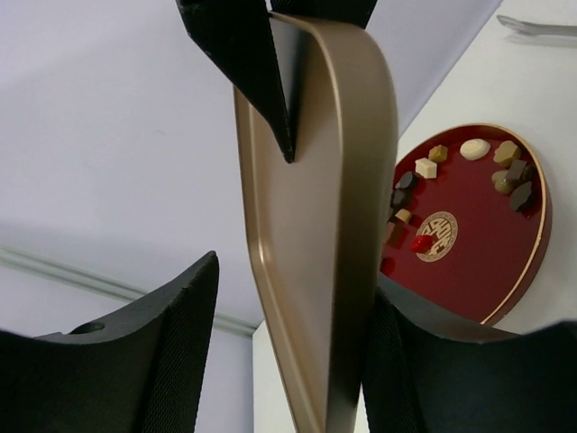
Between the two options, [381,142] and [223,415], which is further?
[223,415]

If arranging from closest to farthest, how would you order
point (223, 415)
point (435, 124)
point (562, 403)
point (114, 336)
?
1. point (562, 403)
2. point (114, 336)
3. point (435, 124)
4. point (223, 415)

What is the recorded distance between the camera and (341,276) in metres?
0.080

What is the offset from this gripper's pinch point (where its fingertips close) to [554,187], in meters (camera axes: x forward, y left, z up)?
(0.200, -0.267, 0.049)

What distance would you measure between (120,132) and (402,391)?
2.150ft

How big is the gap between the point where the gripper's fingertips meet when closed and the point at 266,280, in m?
0.129

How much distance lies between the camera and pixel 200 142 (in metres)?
0.641

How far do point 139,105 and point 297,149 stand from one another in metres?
0.541

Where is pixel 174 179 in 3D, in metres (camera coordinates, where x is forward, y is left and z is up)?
(0.675, 0.219, 0.075)

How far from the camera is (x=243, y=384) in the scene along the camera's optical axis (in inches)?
31.26

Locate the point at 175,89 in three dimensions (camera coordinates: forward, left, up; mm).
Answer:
(588, 190, 215)

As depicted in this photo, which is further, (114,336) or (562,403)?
(114,336)

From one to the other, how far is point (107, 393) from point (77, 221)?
2.481 feet

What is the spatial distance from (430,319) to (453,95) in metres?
0.567

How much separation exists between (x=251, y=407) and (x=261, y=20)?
0.812 metres

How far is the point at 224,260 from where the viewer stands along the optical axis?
79.1cm

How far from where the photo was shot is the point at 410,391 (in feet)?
0.240

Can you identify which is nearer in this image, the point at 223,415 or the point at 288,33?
the point at 288,33

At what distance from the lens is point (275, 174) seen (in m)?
0.203

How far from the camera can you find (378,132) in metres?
0.066

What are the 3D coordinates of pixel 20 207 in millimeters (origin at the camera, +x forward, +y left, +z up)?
(676, 520, 20)

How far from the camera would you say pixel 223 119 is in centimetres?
62.2

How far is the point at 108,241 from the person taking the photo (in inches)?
29.02

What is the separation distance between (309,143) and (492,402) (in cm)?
9.8

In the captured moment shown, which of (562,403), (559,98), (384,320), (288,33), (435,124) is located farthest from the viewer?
(435,124)

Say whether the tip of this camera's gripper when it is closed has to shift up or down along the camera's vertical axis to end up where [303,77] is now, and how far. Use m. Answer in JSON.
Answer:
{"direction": "up", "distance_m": 0.068}

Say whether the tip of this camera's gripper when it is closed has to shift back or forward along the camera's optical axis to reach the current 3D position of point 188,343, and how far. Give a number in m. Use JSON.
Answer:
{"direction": "back", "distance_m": 0.049}
